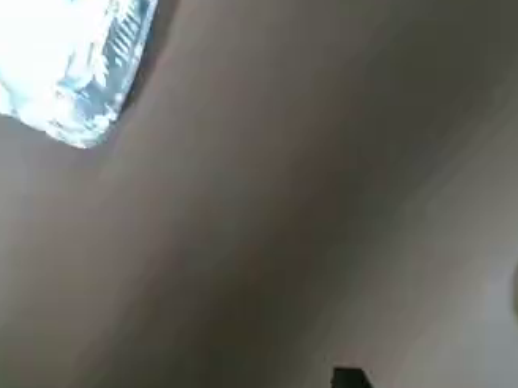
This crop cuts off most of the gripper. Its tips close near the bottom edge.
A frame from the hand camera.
- Tell me the sideways offset of the foil pan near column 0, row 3 relative to the end effector. No need to be exact.
- 132 mm left
- How deep is the foil pan relative to the fingertips, in the gripper's pointing direction? No need to be exact.
- 303 mm
- In the picture from the camera on the wrist, what's the up/down difference between the foil pan and the gripper's direction line? No need to be exact.
- 139 mm up
